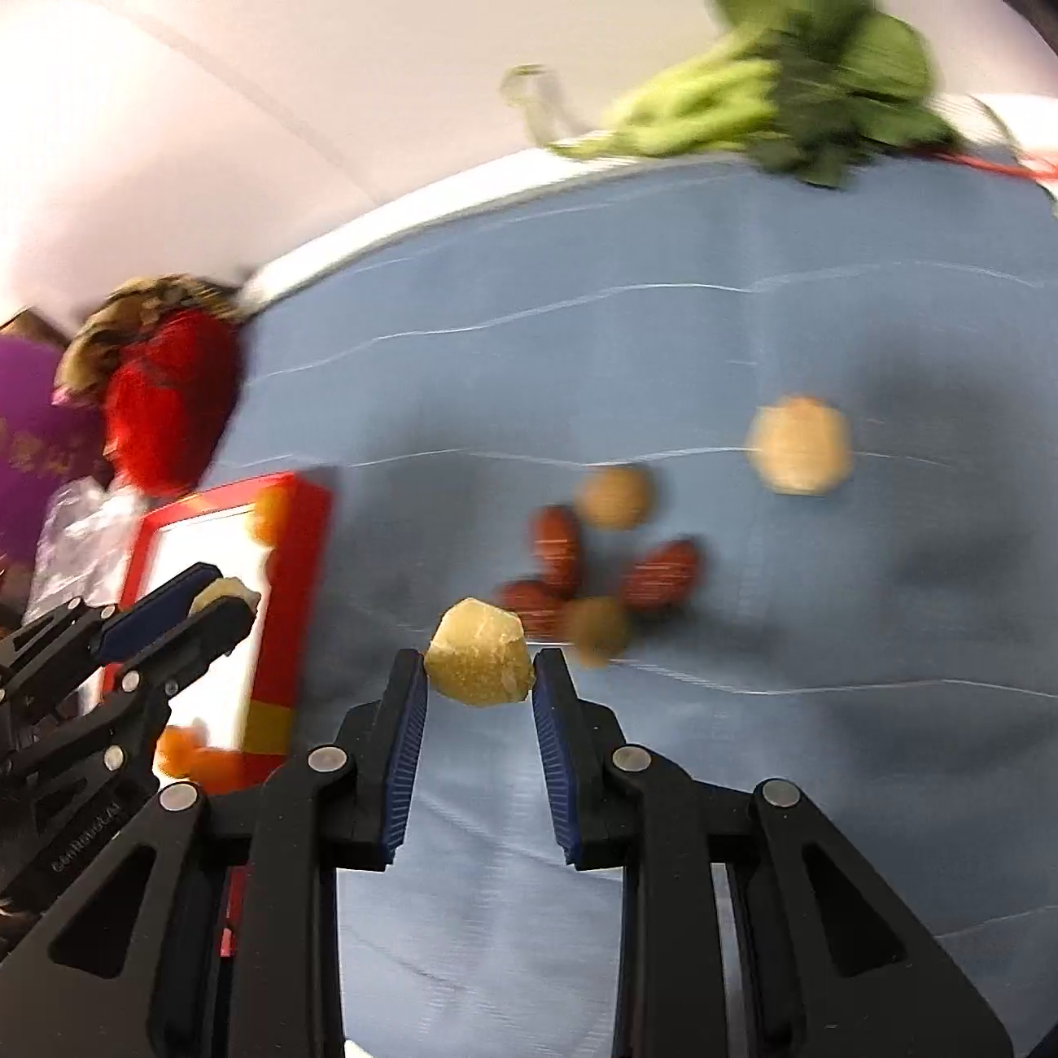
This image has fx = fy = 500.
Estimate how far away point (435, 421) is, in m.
0.226
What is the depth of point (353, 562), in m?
0.234
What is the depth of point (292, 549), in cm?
23.6
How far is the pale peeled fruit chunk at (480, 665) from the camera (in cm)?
12.5
